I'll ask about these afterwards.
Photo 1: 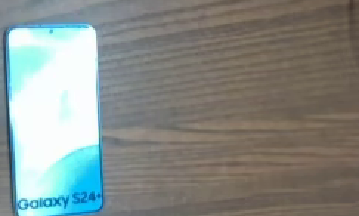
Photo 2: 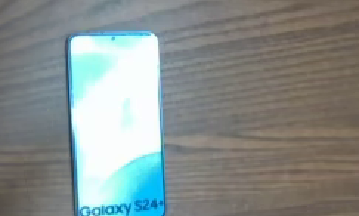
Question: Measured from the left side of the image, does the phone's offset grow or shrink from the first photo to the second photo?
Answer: Grow.

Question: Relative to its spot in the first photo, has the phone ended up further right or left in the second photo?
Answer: Right.

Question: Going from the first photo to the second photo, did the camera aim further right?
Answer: No.

